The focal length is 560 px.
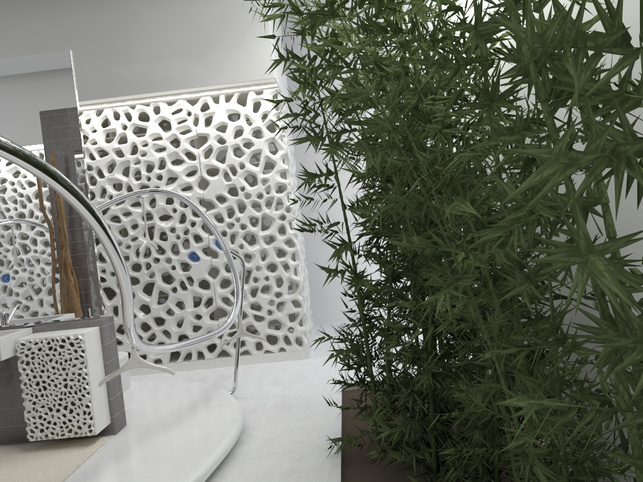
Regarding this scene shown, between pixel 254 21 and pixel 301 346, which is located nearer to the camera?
pixel 254 21

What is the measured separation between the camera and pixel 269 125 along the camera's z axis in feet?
22.5

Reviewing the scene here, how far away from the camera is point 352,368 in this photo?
3797mm

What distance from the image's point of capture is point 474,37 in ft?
5.57

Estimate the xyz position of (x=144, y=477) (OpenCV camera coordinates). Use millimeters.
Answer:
(-1044, 1396, 3278)

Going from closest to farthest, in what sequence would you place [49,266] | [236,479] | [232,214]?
[236,479], [49,266], [232,214]

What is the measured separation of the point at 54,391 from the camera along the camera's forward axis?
12.5 ft

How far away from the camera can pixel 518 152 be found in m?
0.97

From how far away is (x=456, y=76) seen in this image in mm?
1897

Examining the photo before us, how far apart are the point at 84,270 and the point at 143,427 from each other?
1.26 meters

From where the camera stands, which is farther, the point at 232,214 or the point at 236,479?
the point at 232,214

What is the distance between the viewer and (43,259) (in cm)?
417

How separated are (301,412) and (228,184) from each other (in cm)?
286

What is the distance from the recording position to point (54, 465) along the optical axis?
358cm

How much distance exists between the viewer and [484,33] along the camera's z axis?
1720mm

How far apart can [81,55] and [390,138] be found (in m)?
5.53

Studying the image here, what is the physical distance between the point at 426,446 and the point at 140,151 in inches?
188

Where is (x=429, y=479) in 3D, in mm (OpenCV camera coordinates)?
(620, 1363, 3186)

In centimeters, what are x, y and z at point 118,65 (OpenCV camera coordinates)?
(-217, -188, 595)

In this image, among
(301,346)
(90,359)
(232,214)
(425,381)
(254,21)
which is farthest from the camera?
(232,214)

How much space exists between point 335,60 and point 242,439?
2.87 meters

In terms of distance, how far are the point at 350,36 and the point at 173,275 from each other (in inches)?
169

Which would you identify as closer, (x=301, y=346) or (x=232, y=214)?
(x=301, y=346)
